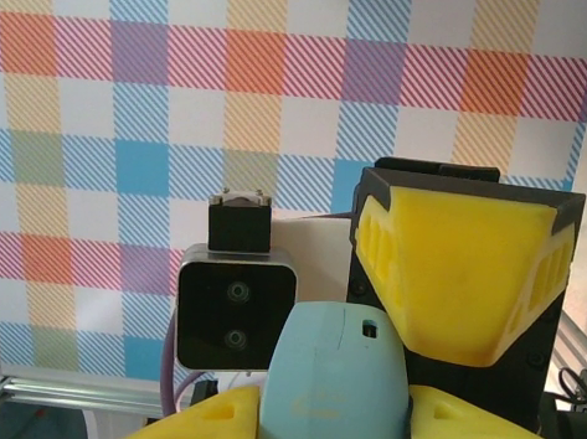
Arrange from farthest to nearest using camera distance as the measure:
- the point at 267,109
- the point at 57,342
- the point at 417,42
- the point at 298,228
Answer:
the point at 57,342 > the point at 267,109 > the point at 417,42 > the point at 298,228

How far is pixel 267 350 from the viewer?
175 mm

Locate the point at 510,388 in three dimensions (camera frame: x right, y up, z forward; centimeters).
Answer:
(7.1, -5.5, 15.2)

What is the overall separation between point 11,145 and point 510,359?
0.861 metres

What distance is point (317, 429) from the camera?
0.240ft

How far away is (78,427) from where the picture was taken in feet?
10.514

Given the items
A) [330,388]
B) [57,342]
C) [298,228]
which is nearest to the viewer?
[330,388]

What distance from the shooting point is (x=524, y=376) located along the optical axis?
0.151 meters

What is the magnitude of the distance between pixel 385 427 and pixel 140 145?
770 mm

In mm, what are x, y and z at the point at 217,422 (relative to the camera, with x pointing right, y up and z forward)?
(-12, -32, 76)

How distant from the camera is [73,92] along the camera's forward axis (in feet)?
2.549

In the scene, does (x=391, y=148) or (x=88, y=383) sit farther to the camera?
(x=88, y=383)

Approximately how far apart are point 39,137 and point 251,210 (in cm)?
75.1

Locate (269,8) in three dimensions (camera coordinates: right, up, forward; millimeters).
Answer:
(-33, 302, 706)

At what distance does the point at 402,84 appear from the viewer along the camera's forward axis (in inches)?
27.92

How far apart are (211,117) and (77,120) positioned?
0.216 meters

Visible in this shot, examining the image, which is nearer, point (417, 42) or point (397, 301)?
point (397, 301)

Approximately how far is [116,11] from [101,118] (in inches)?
6.28

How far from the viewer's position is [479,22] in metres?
0.674

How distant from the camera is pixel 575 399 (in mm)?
549

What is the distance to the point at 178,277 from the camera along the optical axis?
6.59 inches

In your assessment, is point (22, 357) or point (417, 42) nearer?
point (417, 42)

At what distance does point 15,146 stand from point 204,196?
317 millimetres
